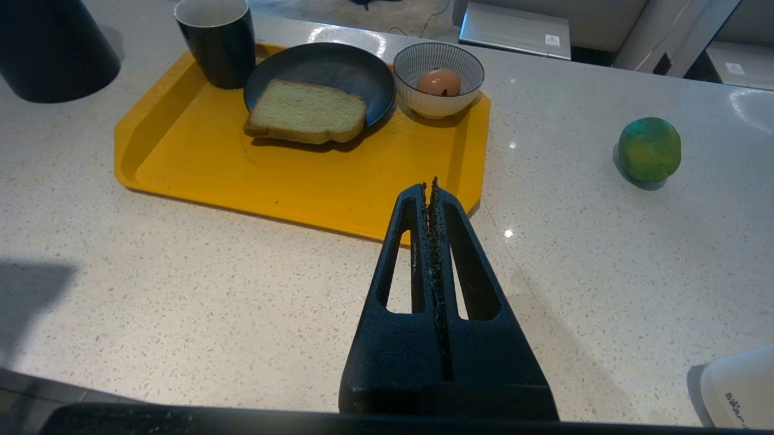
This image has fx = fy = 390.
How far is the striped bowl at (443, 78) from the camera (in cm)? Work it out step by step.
True size ≈ 11.3 cm
Edges: (397, 86), (484, 71)
Apparent size = √((484 − 397)² + (86 − 71)²) = 88 px
Depth = focal length × true size ÷ apparent size = 390 × 11.3 ÷ 88 = 50.1 cm
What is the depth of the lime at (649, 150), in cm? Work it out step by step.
True size ≈ 7.6 cm
Edges: (649, 117), (649, 182)
Apparent size = 182 − 117 = 65 px
Depth = focal length × true size ÷ apparent size = 390 × 7.6 ÷ 65 = 45.6 cm
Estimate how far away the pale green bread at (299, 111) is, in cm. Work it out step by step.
True size ≈ 13.6 cm
Edges: (254, 106), (364, 120)
Apparent size = √((364 − 254)² + (120 − 106)²) = 111 px
Depth = focal length × true size ÷ apparent size = 390 × 13.6 ÷ 111 = 47.8 cm
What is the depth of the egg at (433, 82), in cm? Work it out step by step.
True size ≈ 5.6 cm
Edges: (417, 82), (460, 82)
Apparent size = 460 − 417 = 43 px
Depth = focal length × true size ÷ apparent size = 390 × 5.6 ÷ 43 = 50.8 cm
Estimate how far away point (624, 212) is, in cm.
44.2
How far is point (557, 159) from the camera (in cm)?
48.4
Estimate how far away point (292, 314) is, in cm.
35.9
